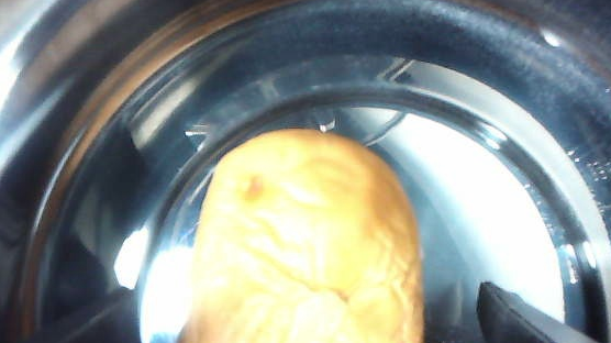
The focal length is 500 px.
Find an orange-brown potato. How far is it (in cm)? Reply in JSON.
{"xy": [299, 238], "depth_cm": 9.0}
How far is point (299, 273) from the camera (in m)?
0.088
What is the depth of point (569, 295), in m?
0.145
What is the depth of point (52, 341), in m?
0.092
